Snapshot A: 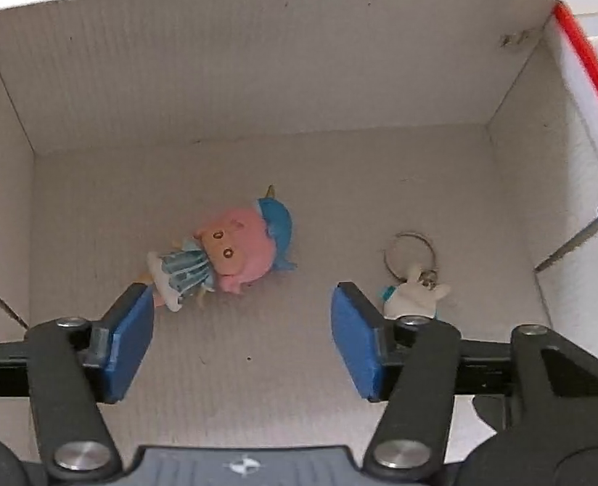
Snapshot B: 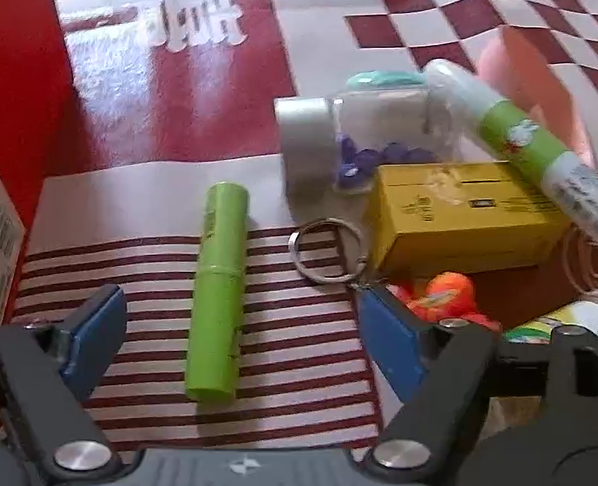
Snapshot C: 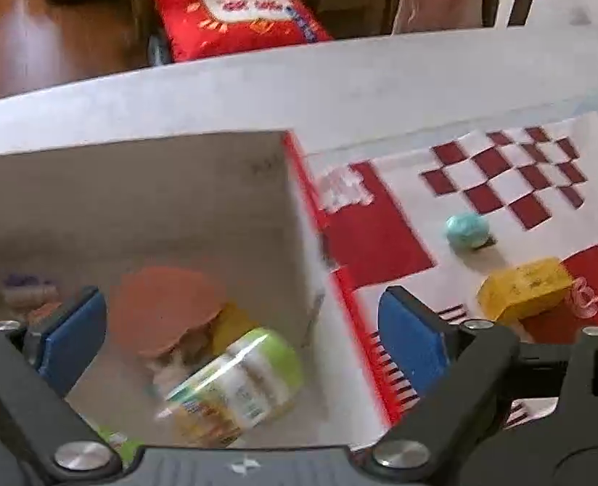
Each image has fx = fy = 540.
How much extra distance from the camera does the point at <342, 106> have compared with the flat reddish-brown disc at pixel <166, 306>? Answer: approximately 0.209 meters
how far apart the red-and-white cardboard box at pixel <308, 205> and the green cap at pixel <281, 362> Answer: approximately 0.090 meters
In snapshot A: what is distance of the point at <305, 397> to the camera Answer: approximately 0.248 meters
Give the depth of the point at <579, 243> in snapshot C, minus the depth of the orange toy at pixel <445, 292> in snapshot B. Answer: 0.283 meters
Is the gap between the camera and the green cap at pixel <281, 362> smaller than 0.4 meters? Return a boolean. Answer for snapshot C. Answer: true
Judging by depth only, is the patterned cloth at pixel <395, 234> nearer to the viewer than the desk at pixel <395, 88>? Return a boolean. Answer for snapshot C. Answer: true
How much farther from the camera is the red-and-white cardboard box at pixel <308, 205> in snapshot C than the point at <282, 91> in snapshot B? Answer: 0.059 meters
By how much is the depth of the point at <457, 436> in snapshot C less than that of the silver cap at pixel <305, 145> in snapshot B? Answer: 0.123 meters
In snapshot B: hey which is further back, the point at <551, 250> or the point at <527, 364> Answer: the point at <551, 250>
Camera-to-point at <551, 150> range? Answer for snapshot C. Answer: approximately 0.544 meters
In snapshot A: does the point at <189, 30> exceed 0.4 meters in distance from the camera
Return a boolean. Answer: false
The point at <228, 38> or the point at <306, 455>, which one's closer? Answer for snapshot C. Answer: the point at <306, 455>
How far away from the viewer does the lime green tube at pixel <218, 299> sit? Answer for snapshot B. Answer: approximately 0.176 meters
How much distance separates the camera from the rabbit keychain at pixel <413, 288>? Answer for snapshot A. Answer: approximately 0.260 meters
